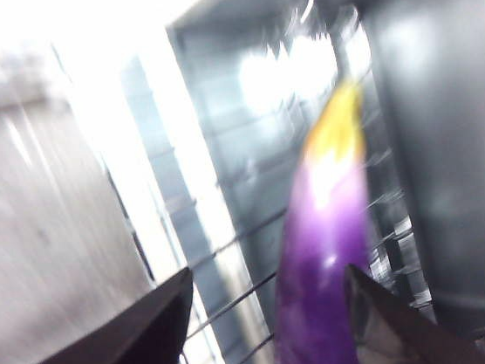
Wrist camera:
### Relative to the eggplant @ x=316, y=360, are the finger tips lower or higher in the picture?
Higher.

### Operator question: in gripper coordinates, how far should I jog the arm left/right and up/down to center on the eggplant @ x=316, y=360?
Right 17 millimetres, down 42 millimetres.

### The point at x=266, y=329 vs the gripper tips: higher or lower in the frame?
Lower.

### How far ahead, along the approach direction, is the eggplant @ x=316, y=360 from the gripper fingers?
Approximately 9 millimetres.

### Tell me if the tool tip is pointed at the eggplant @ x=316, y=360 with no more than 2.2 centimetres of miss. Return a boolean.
False

